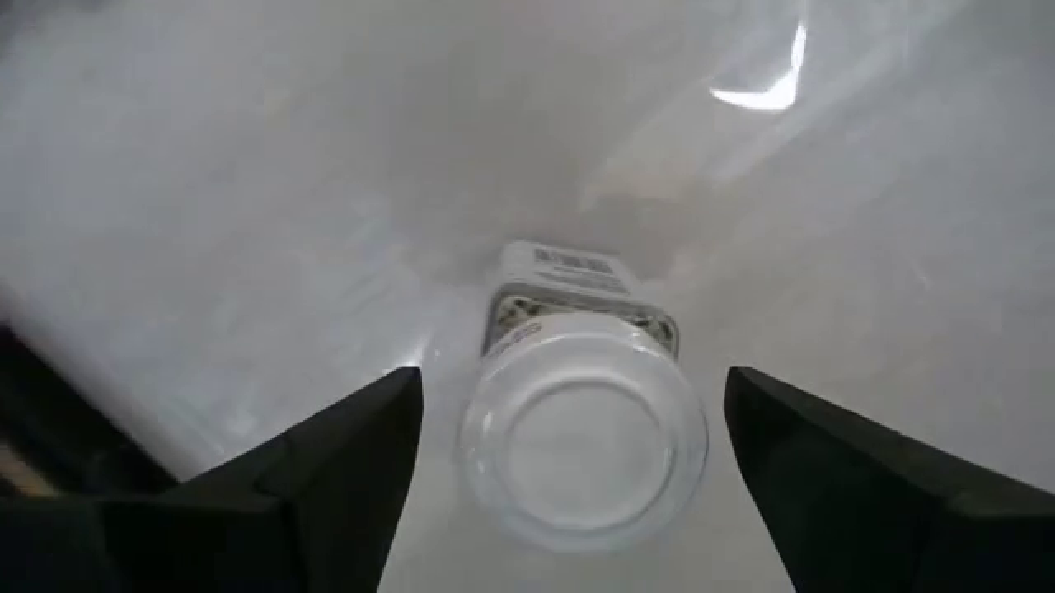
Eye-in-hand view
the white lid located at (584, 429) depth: 94 mm
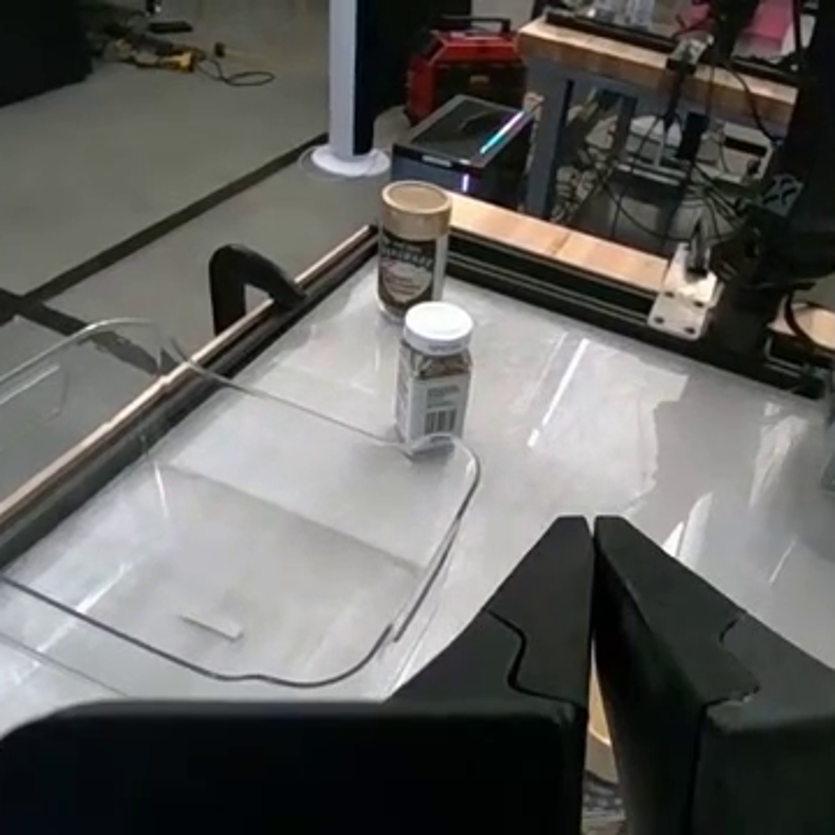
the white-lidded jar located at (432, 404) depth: 525 mm
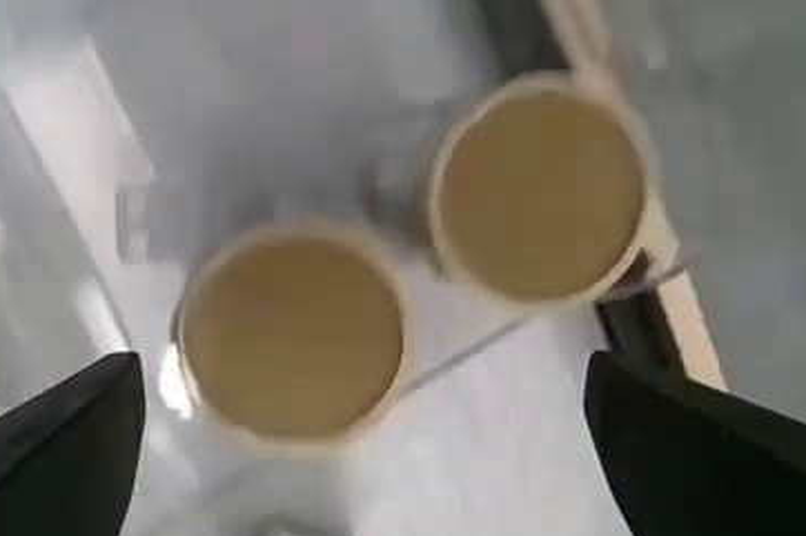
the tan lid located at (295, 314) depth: 175 mm
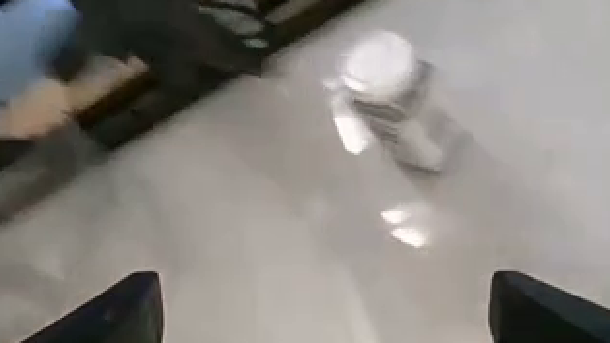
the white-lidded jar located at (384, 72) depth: 377 mm
